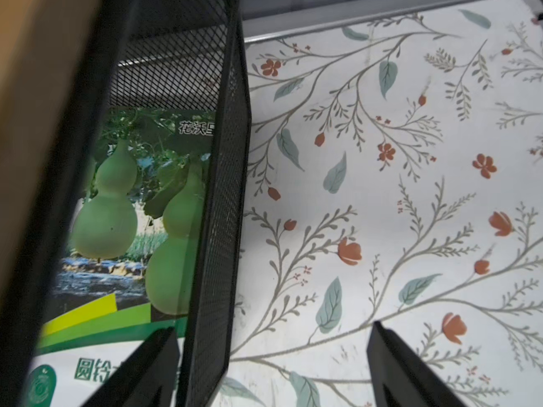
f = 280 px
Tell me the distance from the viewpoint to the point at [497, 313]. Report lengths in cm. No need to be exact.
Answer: The camera is 18 centimeters from the point at [497, 313].
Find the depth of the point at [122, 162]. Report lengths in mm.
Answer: It's about 189 millimeters away.
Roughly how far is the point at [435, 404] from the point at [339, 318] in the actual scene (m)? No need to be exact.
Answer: Around 0.12 meters, point to point.
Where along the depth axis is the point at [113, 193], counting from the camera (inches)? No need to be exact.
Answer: It's 7 inches away.
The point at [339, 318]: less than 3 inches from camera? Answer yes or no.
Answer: No.
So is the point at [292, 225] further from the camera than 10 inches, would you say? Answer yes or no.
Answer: No.
